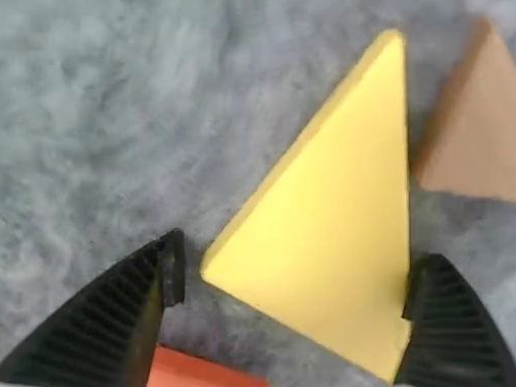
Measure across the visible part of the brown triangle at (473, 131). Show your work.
True span ≈ 3.4 cm
Edges: (473, 37), (473, 197)
Apparent span = 197 - 37 = 160 px
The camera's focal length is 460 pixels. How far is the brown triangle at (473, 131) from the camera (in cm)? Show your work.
Depth = focal length · true span / apparent span = 460 · 3.4 / 160 = 9.8 cm
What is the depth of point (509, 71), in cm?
8.6
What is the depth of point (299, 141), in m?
0.102
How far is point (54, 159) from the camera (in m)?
0.106
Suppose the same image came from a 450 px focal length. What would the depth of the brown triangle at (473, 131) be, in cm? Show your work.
Depth = focal length · true span / apparent span = 450 · 3.4 / 160 = 9.6 cm
